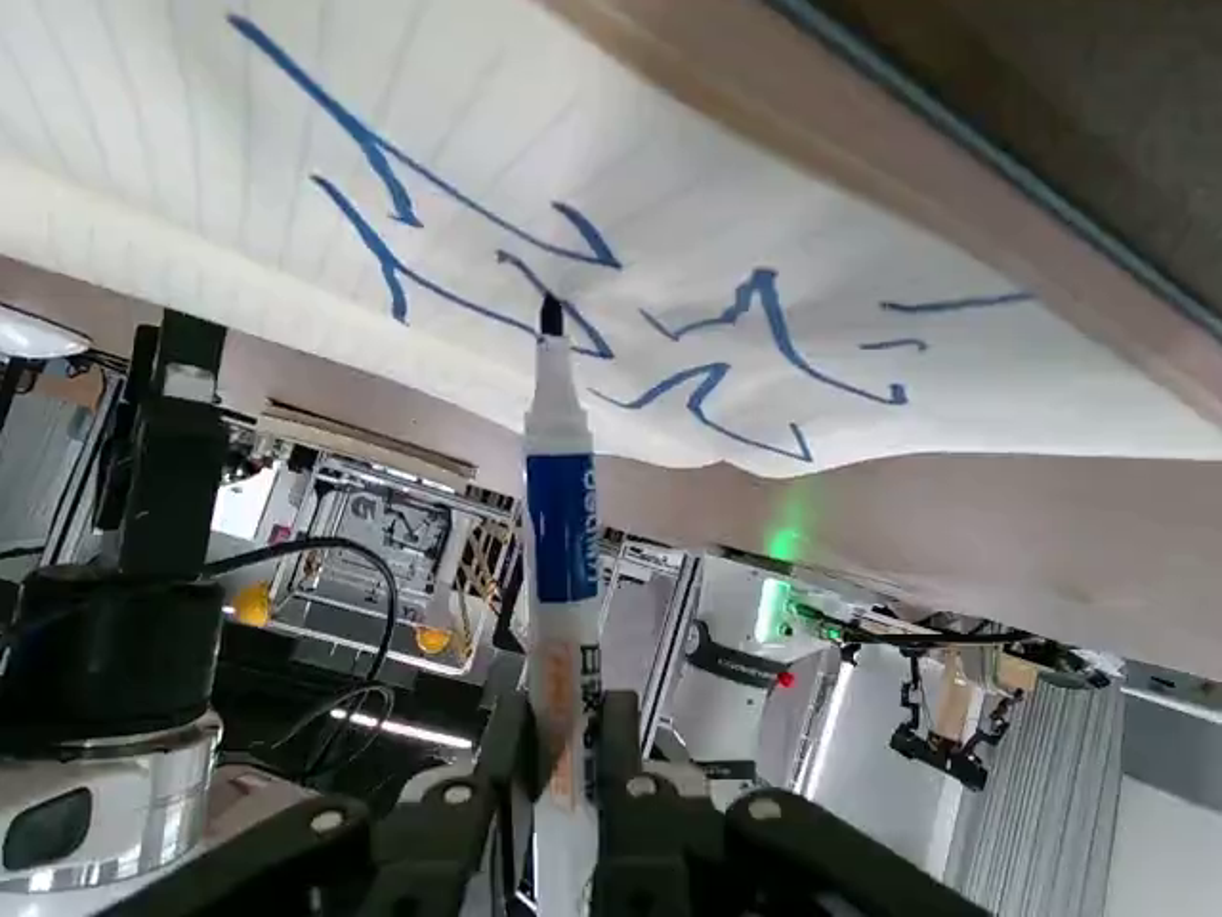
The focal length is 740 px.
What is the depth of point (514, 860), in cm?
11.9
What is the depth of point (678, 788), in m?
0.11
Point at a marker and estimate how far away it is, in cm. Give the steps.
Position in the image: (562, 495)
Endpoints: (532, 604), (598, 603)
Apparent size = √((598 - 532)² + (604 - 603)²) = 66 px
Real size ≈ 1.2 cm
Distance = focal length × real size / apparent size = 740 × 1.2 / 66 = 13.5 cm
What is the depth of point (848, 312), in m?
0.11
